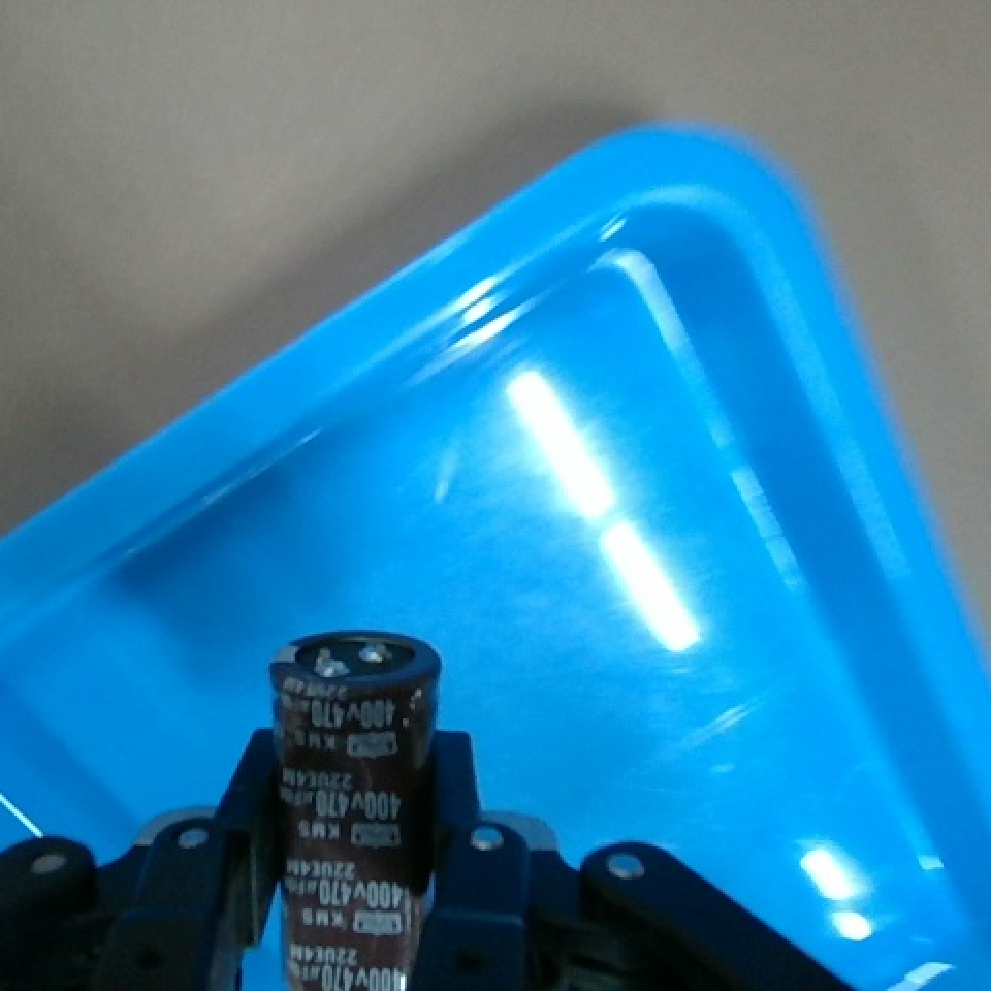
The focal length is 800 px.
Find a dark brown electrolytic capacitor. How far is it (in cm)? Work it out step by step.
Location: (354, 775)
Endpoints: (283, 811), (432, 811)
Size in the image = 432 − 283 = 149 px
Actual size ≈ 2.4 cm
Depth = focal length × actual size / size in the image = 800 × 2.4 / 149 = 12.9 cm
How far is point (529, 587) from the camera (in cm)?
20.6
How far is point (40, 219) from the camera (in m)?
0.170
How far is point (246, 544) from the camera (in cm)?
19.3
